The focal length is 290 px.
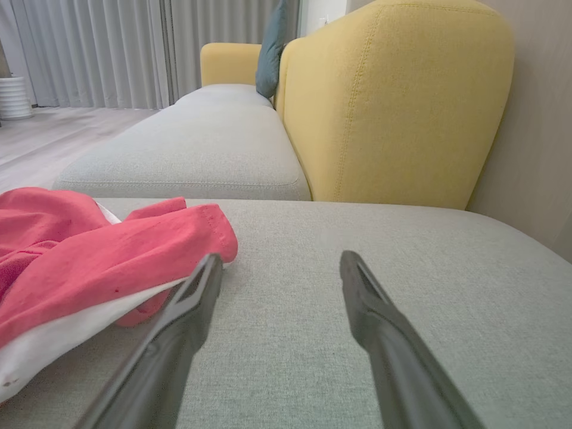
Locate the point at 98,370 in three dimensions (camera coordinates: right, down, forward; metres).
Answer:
(-0.120, 0.100, 0.175)

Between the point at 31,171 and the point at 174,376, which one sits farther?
the point at 31,171

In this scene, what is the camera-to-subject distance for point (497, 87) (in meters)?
0.515

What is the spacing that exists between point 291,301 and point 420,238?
205 millimetres

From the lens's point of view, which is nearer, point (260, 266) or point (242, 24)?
point (260, 266)

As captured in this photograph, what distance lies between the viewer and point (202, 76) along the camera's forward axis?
2688 millimetres

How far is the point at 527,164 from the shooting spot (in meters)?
0.516

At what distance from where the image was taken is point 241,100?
159.1 centimetres

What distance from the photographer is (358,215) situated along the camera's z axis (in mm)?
419

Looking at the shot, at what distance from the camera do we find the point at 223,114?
1137 mm

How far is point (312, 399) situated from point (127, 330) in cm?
13.9

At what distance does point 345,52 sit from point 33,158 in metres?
1.999

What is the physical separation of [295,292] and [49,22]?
4.266 metres

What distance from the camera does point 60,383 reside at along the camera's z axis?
0.166 metres

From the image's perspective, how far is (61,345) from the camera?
15.6 centimetres

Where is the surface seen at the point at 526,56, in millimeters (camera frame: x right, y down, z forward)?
(420, -275, 529)

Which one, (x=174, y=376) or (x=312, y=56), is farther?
(x=312, y=56)

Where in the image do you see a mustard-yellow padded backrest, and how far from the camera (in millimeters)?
(395,101), 509 millimeters
